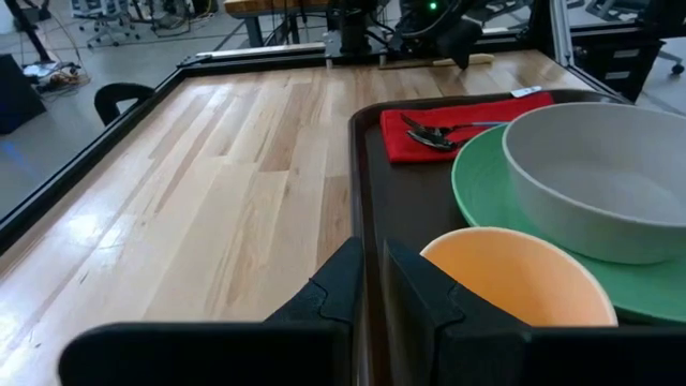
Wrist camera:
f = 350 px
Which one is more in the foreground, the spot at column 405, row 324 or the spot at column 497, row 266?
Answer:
spot at column 405, row 324
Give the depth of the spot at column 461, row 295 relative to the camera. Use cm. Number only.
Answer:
6.9
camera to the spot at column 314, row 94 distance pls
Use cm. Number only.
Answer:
61.0
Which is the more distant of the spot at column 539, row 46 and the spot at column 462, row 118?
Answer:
spot at column 539, row 46
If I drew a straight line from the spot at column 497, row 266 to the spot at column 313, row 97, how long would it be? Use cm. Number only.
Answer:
48.2
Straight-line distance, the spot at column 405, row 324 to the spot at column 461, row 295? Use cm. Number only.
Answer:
2.1
